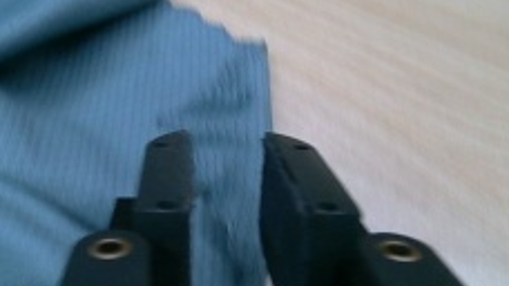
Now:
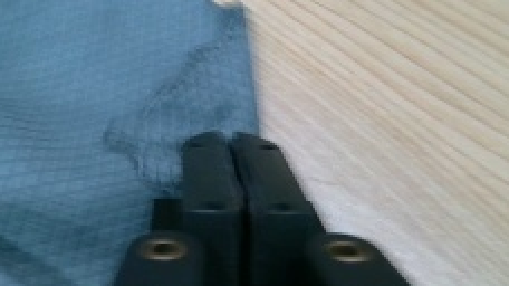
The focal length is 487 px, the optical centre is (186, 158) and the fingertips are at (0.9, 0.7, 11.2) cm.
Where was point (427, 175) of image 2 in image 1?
[414, 157]
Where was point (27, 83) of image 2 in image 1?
[102, 109]
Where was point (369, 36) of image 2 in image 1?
[359, 50]
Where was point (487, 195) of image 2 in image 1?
[466, 169]
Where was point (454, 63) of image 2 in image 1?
[432, 65]
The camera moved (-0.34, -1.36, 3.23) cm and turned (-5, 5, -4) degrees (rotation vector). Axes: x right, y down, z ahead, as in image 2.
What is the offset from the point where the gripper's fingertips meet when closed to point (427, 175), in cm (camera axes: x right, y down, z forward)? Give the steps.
Same point in image 1: (414, 157)
Lens distortion: small
Without the rotation = (414, 157) rotated by (5, -5, 4) degrees = (366, 129)
Disparity in x = 366 - 427 = -61 px
Pixels from centre = 366 - 186 = 180 px
Depth = (focal length * move right - pixels from centre * move ahead) / disparity = (487 * (-0.34) - 180 * 3.23) / (-61) = (-165.58 - 581.4) / (-61) = -746.98 / (-61) = 12.2 cm
Right of the camera = (x - centre x) * depth / focal length = (427 - 186) * 12.2 / 487 = 6.0 cm
Down from the camera = (y - centre y) * depth / focal length = (175 - 158) * 12.2 / 487 = 0.4 cm
From the fingertips = (right, down, depth) - fingertips = (6.0, 0.4, 12.2) - (0.9, 0.7, 11.2) = (5.1, -0.3, 1.0) cm
Is that point where the fingertips would close? no
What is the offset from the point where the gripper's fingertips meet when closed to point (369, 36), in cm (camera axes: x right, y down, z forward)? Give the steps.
Same point in image 1: (359, 50)
Lens distortion: small
Without the rotation = (359, 50) rotated by (5, -5, 4) degrees = (324, 19)
Disparity in x = 324 - 369 = -45 px
Pixels from centre = 324 - 186 = 138 px
Depth = (focal length * move right - pixels from centre * move ahead) / disparity = (487 * (-0.34) - 138 * 3.23) / (-45) = (-165.58 - 445.74) / (-45) = -611.32 / (-45) = 13.6 cm
Right of the camera = (x - centre x) * depth / focal length = (369 - 186) * 13.6 / 487 = 5.1 cm
Down from the camera = (y - centre y) * depth / focal length = (36 - 158) * 13.6 / 487 = -3.4 cm
From the fingertips = (right, down, depth) - fingertips = (5.1, -3.4, 13.6) - (0.9, 0.7, 11.2) = (4.2, -4.1, 2.4) cm
Is that point where the fingertips would close? no
